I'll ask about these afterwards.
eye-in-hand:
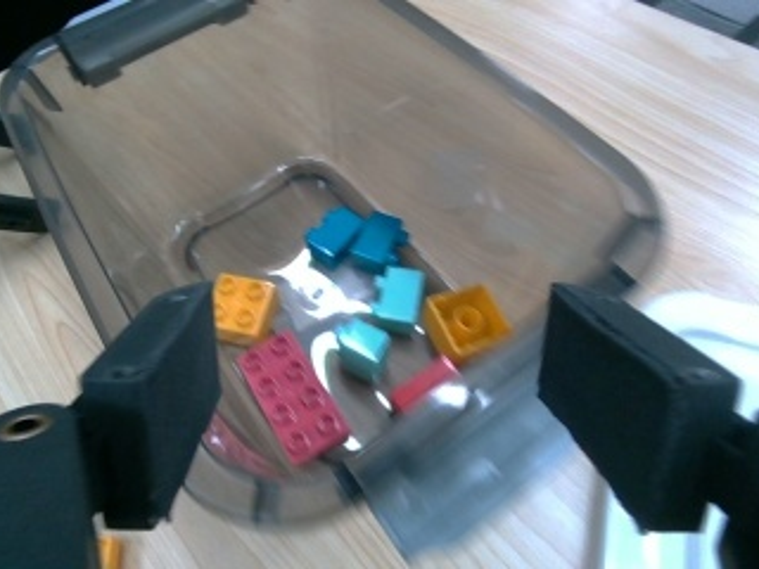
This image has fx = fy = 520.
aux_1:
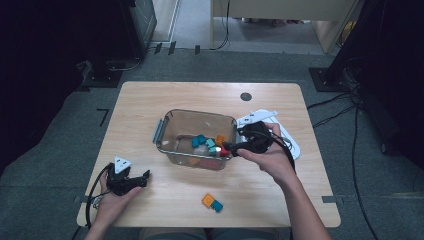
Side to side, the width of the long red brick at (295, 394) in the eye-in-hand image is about 3.1 cm.
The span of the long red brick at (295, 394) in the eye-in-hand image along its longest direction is 6.3 cm.
